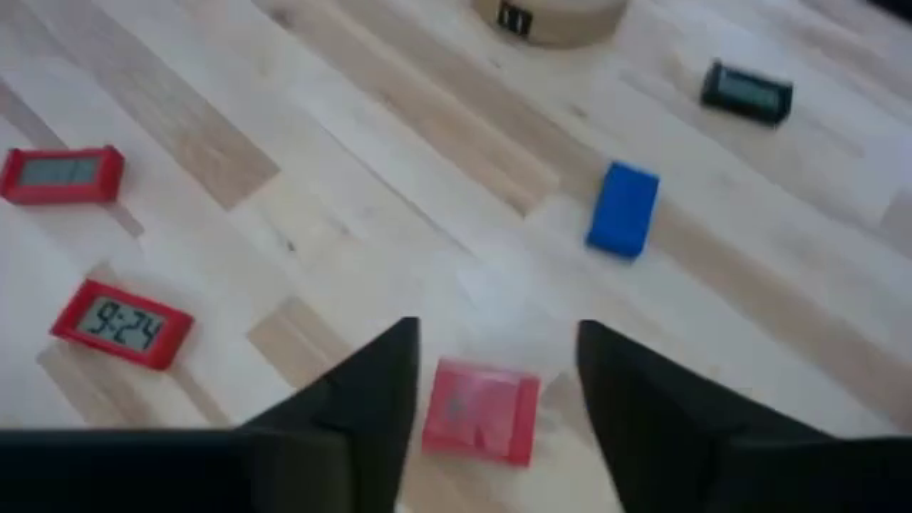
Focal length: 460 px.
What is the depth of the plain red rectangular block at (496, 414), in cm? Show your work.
Actual size ≈ 5.5 cm
Edges: (429, 404), (535, 420)
Size in pixels = sqrt((535 - 429)^2 + (420 - 404)^2) = 107 px
Distance from the camera = focal length * actual size / size in pixels = 460 * 5.5 / 107 = 23.6 cm
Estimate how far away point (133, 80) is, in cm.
34.7
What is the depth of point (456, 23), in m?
0.39
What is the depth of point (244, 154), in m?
0.33
